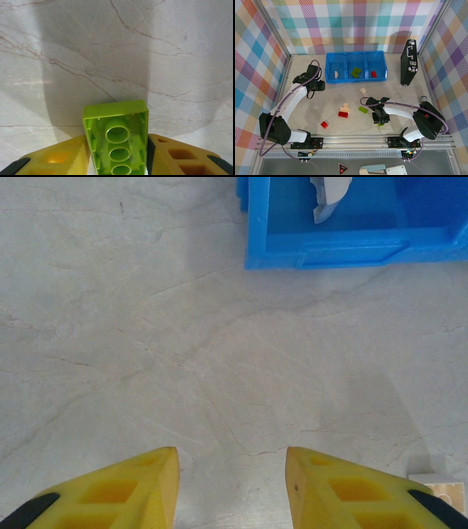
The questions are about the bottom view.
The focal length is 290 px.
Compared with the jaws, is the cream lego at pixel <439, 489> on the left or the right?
right
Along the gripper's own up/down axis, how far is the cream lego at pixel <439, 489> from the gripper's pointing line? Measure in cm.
12.3 down
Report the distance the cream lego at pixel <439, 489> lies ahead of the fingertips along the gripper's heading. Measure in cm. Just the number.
8.8
